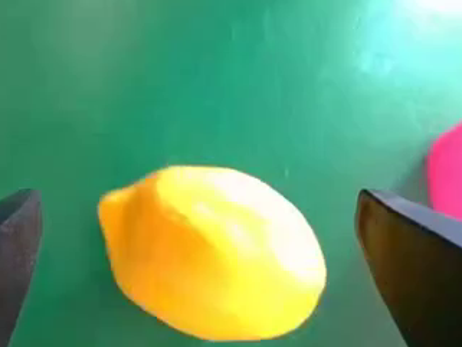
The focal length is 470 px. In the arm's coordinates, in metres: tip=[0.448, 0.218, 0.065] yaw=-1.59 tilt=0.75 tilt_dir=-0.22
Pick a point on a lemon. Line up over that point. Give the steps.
Lemon: pixel (212, 252)
Going straight down, the gripper lands at: (203, 224)
Offset right in the image ≈ 0.002 m
Offset up in the image ≈ -0.007 m
Image right, in the arm's axes = (cos(yaw), sin(yaw)) = (cos(-1.59), sin(-1.59)) = (-0.019, -1.000)
Image up, in the arm's axes = (-sin(yaw), cos(yaw)) = (1.000, -0.019)
Move = offset right × image right + offset up × image up = 0.002 × (-0.019, -1.000) + (-0.007) × (1.000, -0.019) = (-0.007, -0.002) m
Target = tip + move = (0.448, 0.218) + (-0.007, -0.002) = (0.441, 0.216) m
Length of the move = √((-0.007)² + (-0.002)²) = 0.007 m
Lined up already (within 0.02 m)? 0.007 < 0.02, so yes
